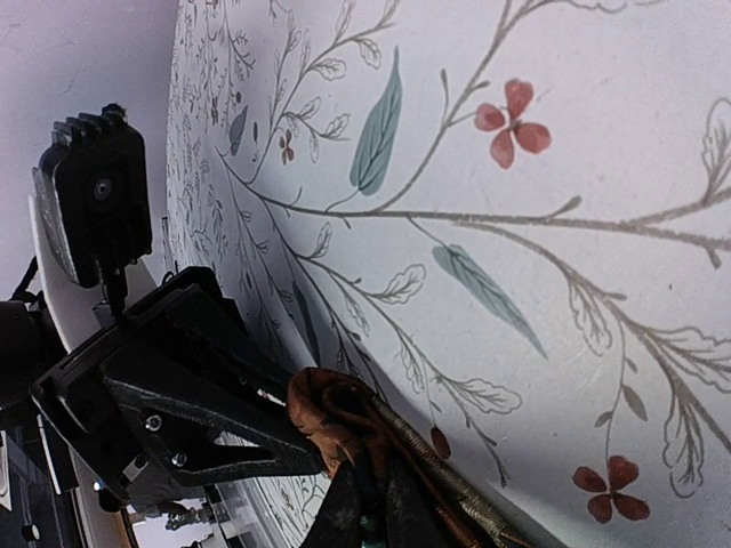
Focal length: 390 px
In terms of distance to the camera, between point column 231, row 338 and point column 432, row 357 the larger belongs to point column 231, row 338.
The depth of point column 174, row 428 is 12.4 cm.
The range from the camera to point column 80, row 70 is 33.3 cm.
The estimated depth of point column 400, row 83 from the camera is 7.6 cm.
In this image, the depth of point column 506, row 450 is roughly 6.7 cm.
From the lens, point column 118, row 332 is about 12.7 cm away.
